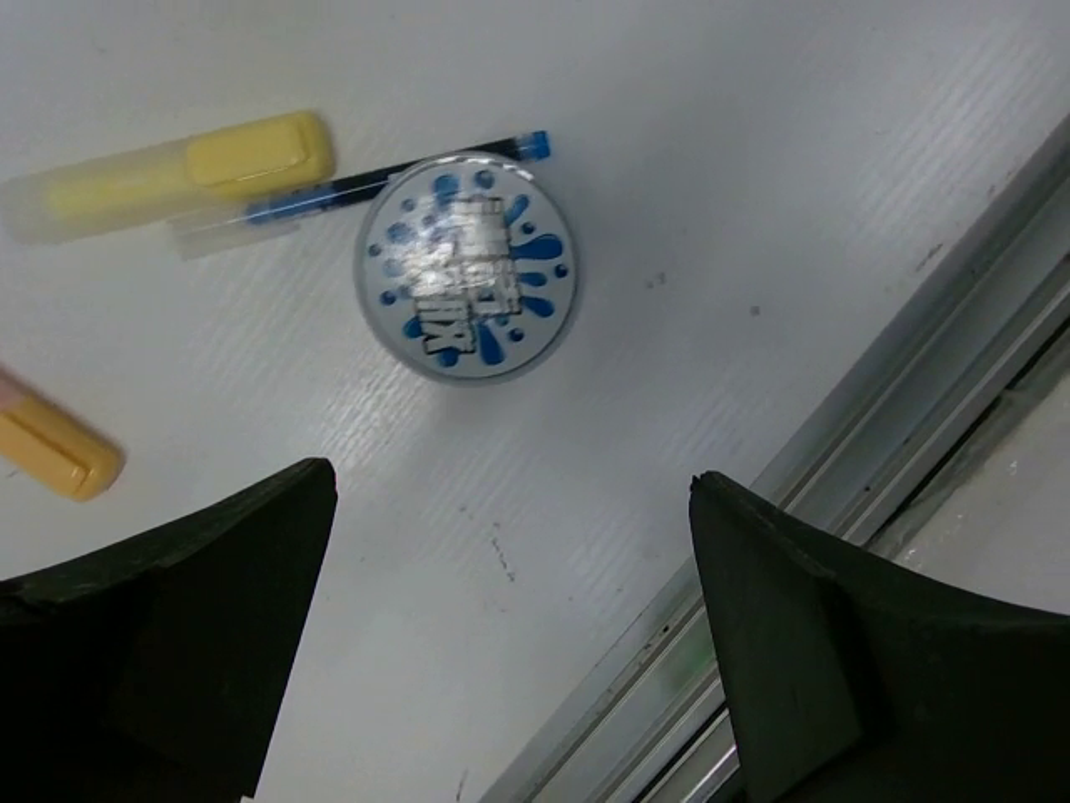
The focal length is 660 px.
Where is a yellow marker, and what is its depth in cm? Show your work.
Pixel: (64, 455)
Opposite edges: (27, 474), (66, 413)
Size in the image = sqrt((66 - 27)**2 + (474 - 413)**2) = 72 px
Physical size ~ 2.6 cm
Depth = focal length * physical size / size in the image = 660 * 2.6 / 72 = 23.8 cm
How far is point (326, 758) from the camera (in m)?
0.296
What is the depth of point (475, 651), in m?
0.283
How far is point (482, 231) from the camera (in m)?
0.176
